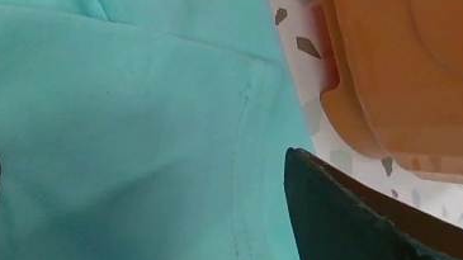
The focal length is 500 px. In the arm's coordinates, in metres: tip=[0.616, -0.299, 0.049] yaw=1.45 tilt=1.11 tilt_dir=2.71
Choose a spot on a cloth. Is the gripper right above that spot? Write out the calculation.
Cloth: at (74, 23)
Where the gripper would land: (111, 157)
Offset right in the image ≈ -0.015 m
Offset up in the image ≈ 0.042 m
Image right, in the arm's axes = (cos(yaw), sin(yaw)) = (cos(1.45), sin(1.45)) = (0.121, 0.993)
Image up, in the arm's axes = (-sin(yaw), cos(yaw)) = (-0.993, 0.121)
Move = offset right * image right + offset up * image up = -0.015 * (0.121, 0.993) + 0.042 * (-0.993, 0.121) = (-0.044, -0.010) m
Goal = tip + move = (0.616, -0.299) + (-0.044, -0.010) = (0.572, -0.309) m
Length of the move = sqrt((-0.044)^2 + (-0.010)^2) = 0.045 m
Lined up (within 0.02 m)? 0.045 >= 0.02, so no
